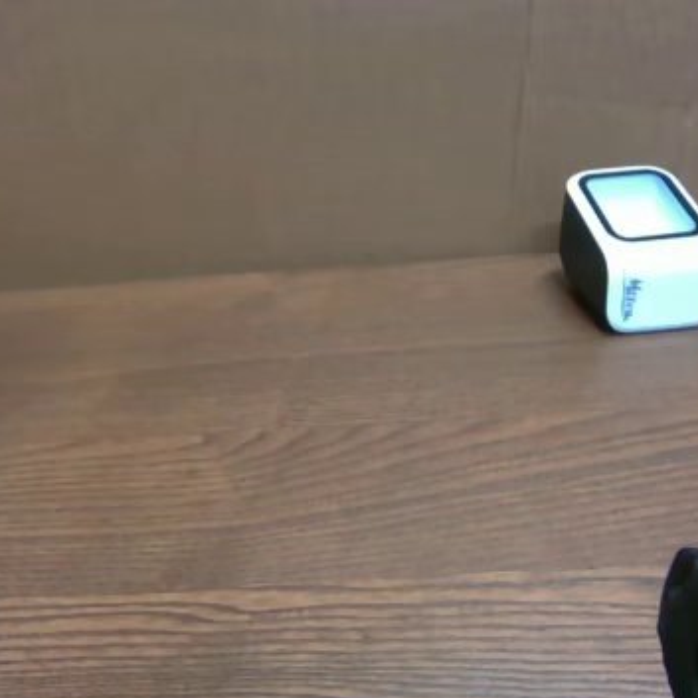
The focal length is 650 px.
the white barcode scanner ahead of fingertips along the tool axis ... 0.369 m
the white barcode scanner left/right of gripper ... right
